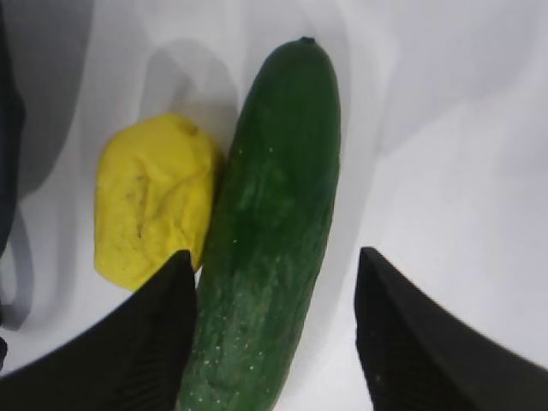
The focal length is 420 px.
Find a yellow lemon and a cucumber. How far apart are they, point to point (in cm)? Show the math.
Yellow lemon: pixel (160, 164), depth ≈ 16.4 cm
Cucumber: pixel (272, 213), depth ≈ 15.2 cm
Gap in the image plane ≈ 4.8 cm
Depth gap = 16.4 - 15.2 = 1.2 cm
Distance = √(gap in the image plane² + depth gap²) = √(4.8² + 1.2²) = 4.9 cm
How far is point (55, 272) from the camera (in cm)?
24.2
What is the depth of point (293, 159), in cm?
15.0
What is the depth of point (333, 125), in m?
0.157
